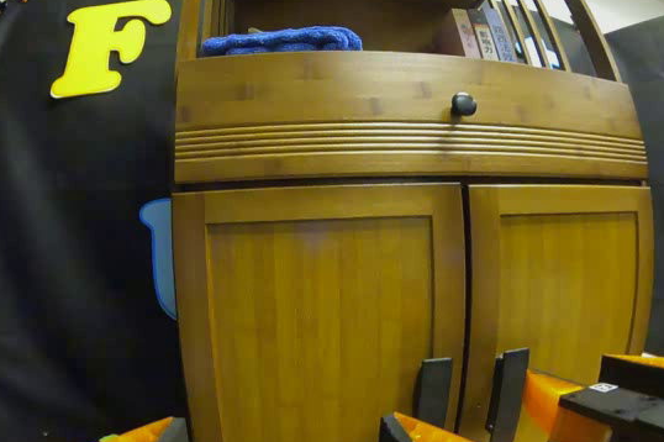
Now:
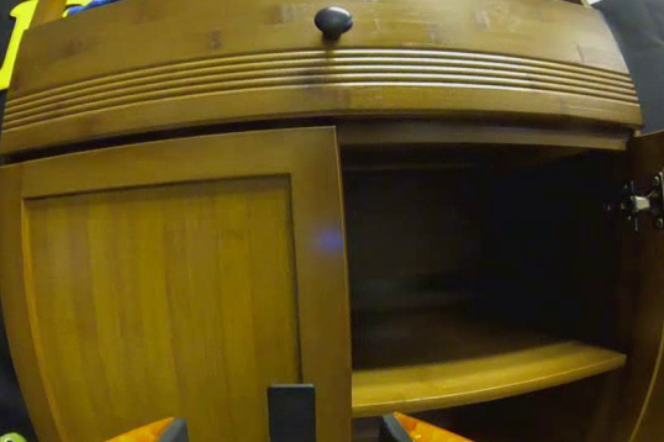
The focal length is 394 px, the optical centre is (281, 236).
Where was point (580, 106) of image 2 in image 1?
[608, 168]
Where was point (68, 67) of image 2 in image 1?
[243, 109]
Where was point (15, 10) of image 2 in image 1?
[72, 16]
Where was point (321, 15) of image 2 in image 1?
[456, 98]
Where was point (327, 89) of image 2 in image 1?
[457, 155]
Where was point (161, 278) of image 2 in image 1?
[337, 291]
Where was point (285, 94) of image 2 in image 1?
[430, 157]
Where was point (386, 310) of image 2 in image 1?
hidden
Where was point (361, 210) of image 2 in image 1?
hidden
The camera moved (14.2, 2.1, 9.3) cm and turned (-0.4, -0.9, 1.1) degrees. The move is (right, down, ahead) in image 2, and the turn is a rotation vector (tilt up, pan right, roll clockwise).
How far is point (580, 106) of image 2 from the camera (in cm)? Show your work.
Match in image 1: (608, 168)
Lens distortion: too large to triangulate
Depth by eye ≈ 23.4 cm
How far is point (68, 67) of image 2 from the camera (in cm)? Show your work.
Match in image 1: (243, 109)
Lens distortion: too large to triangulate
Depth by eye ≈ 26.6 cm
